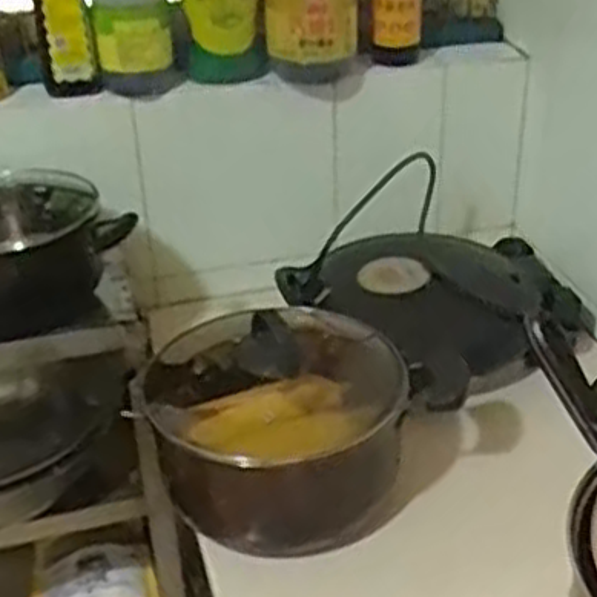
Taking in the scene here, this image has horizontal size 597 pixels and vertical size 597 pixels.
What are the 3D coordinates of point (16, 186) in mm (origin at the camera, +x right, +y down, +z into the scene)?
(-281, -112, 1027)

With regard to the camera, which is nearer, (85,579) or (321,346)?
(321,346)

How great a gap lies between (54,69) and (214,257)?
12.16 inches

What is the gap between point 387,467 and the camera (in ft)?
2.96

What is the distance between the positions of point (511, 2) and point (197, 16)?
1.339 ft

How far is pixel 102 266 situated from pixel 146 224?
6.87 inches

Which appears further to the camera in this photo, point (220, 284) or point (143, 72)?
point (220, 284)

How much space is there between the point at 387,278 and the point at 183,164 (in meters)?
0.28

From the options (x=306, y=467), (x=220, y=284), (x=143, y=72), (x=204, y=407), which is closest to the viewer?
(x=306, y=467)

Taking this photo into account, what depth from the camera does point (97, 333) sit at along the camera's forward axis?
39.97 inches

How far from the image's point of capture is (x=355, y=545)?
93.5cm

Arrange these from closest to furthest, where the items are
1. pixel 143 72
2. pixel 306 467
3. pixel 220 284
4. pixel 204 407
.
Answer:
pixel 306 467
pixel 204 407
pixel 143 72
pixel 220 284

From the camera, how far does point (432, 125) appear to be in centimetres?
126.7

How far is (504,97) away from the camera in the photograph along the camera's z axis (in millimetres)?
1264

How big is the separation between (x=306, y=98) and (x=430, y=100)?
0.541 feet

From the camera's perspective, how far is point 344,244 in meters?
1.12

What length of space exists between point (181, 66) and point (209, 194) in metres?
0.15

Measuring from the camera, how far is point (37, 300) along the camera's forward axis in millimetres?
1046

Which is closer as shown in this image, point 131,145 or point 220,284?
point 131,145

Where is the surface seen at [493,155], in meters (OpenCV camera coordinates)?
(0.254, -0.186, 1.292)

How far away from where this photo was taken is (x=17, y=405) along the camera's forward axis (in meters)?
1.24

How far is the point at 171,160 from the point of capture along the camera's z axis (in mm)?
1181

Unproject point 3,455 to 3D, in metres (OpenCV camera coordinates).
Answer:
(-0.360, 0.193, 1.254)
